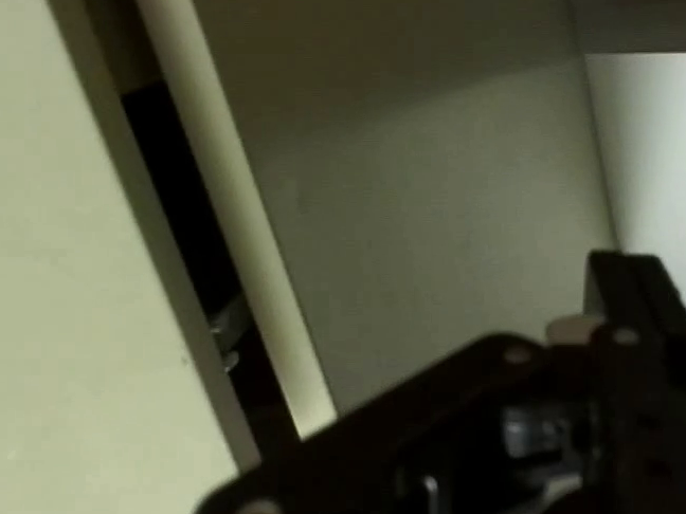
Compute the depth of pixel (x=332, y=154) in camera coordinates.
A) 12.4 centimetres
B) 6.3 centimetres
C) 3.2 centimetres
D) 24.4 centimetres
D
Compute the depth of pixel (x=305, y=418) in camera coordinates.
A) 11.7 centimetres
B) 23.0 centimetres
B
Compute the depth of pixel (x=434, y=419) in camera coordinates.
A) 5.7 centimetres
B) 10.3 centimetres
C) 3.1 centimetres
B
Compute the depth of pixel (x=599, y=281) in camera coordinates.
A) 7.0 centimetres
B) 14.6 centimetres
B
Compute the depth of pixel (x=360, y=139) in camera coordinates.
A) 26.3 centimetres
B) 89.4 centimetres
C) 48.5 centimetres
A
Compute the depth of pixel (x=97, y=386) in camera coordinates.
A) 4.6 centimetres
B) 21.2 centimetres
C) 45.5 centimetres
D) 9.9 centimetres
B
